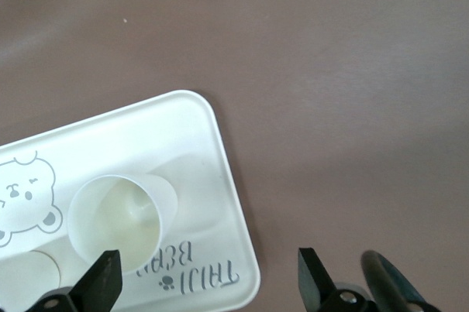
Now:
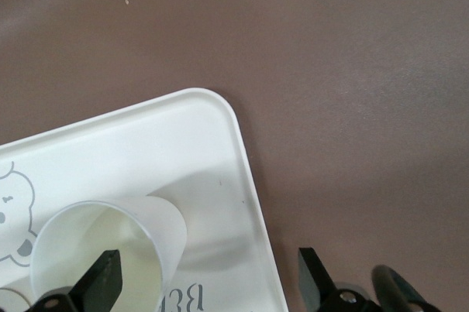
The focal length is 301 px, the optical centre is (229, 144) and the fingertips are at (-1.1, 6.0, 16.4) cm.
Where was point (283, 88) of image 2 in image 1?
[249, 89]
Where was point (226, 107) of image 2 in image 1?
[206, 104]
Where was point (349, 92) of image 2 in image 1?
[299, 91]
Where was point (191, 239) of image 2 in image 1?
[181, 206]
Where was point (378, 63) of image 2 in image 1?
[321, 68]
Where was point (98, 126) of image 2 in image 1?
[105, 121]
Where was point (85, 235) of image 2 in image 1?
[101, 204]
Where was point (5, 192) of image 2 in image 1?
[31, 175]
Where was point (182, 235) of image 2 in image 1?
[174, 203]
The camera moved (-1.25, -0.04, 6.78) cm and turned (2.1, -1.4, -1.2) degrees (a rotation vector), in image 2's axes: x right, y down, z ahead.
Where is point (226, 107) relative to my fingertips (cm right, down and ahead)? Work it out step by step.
Match in image 1: (206, 104)
Lens distortion: small
With the camera's turn undone = (206, 104) rotated by (-2.1, 1.4, 1.2) degrees = (214, 115)
Disparity in x = 214 - 226 = -12 px
Pixels from centre = 214 - 229 = -15 px
Depth = (focal length · move right - pixels from centre · move ahead) / disparity = (301 · (-1.25) - (-15) · 6.78) / (-12) = (-376.25 - (-101.7)) / (-12) = -274.55 / (-12) = 22.9 cm
Right of the camera = (x - centre x) · depth / focal length = (226 - 229) · 22.9 / 301 = -0.2 cm
Down from the camera = (y - centre y) · depth / focal length = (107 - 144) · 22.9 / 301 = -2.8 cm
From the fingertips = (right, down, depth) - fingertips = (-0.2, -2.8, 22.9) - (-1.1, 6.0, 16.4) = (0.9, -8.8, 6.5) cm
If I closed now, would that point be between the fingertips? no
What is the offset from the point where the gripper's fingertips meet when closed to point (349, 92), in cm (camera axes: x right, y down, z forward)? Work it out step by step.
Match in image 1: (299, 91)
Lens distortion: small
With the camera's turn undone = (299, 91) rotated by (-2.1, 1.4, 1.2) degrees = (307, 104)
Disparity in x = 307 - 349 = -42 px
Pixels from centre = 307 - 229 = 78 px
Depth = (focal length · move right - pixels from centre · move ahead) / disparity = (301 · (-1.25) - 78 · 6.78) / (-42) = (-376.25 - 528.84) / (-42) = -905.09 / (-42) = 21.5 cm
Right of the camera = (x - centre x) · depth / focal length = (349 - 229) · 21.5 / 301 = 8.6 cm
Down from the camera = (y - centre y) · depth / focal length = (92 - 144) · 21.5 / 301 = -3.7 cm
From the fingertips = (right, down, depth) - fingertips = (8.6, -3.7, 21.5) - (-1.1, 6.0, 16.4) = (9.7, -9.7, 5.1) cm
If I closed now, would that point be between the fingertips? no
